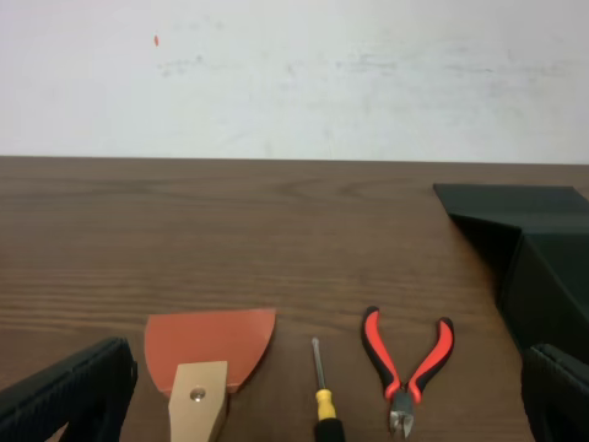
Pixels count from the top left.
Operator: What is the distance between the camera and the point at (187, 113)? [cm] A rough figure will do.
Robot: About 64 centimetres.
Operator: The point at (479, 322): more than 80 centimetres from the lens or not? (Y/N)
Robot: N.
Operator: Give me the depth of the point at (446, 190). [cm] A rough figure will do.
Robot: Somewhere near 53 centimetres.
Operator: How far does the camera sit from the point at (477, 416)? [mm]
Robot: It's about 254 millimetres away.
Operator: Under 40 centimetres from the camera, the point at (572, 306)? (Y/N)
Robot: Y.
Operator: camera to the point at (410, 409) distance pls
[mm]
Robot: 250 millimetres.
